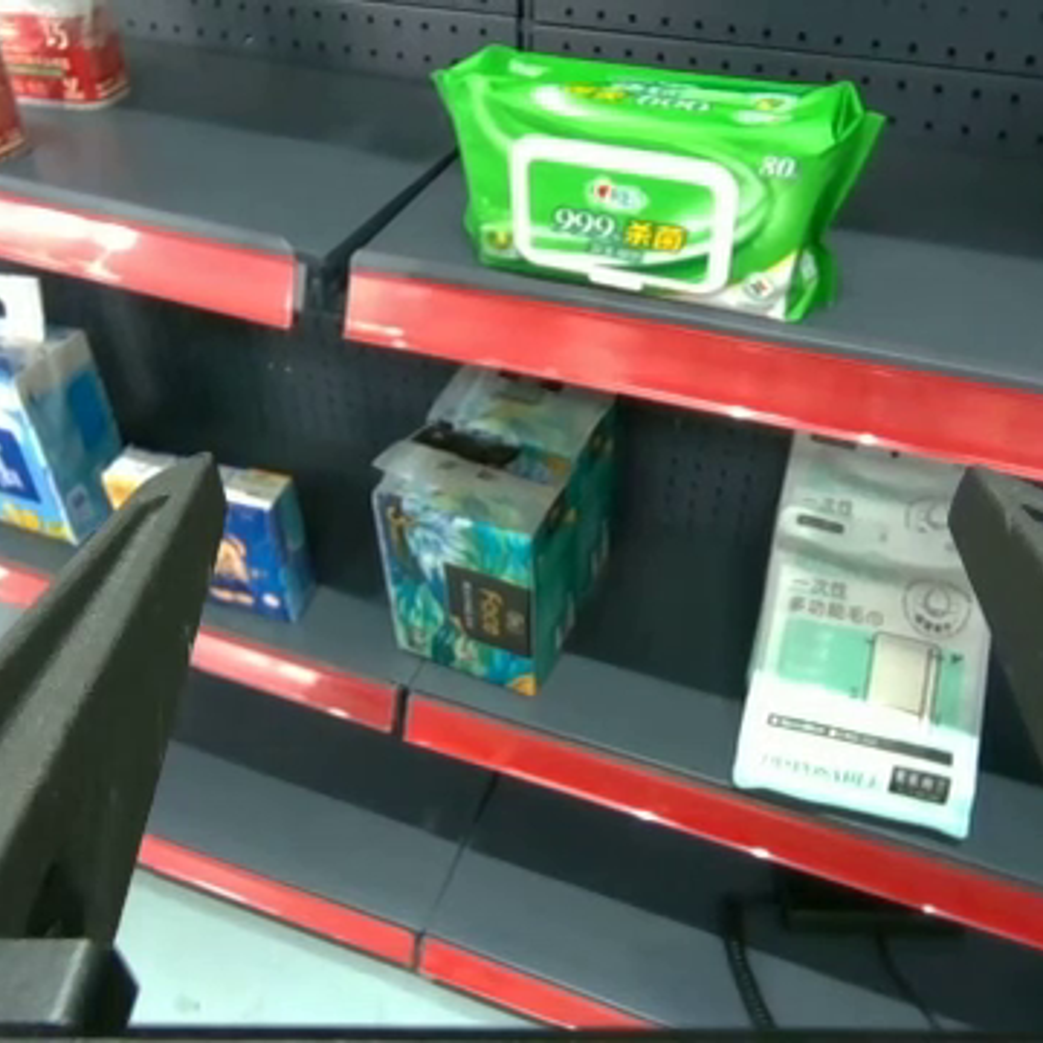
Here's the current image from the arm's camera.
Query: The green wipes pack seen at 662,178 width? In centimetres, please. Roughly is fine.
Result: 11
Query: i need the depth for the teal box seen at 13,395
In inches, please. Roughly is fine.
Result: 31
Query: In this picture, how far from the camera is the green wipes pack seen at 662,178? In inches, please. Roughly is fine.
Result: 18
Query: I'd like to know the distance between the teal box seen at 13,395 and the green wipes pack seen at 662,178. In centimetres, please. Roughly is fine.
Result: 59
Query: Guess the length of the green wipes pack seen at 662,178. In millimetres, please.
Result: 186
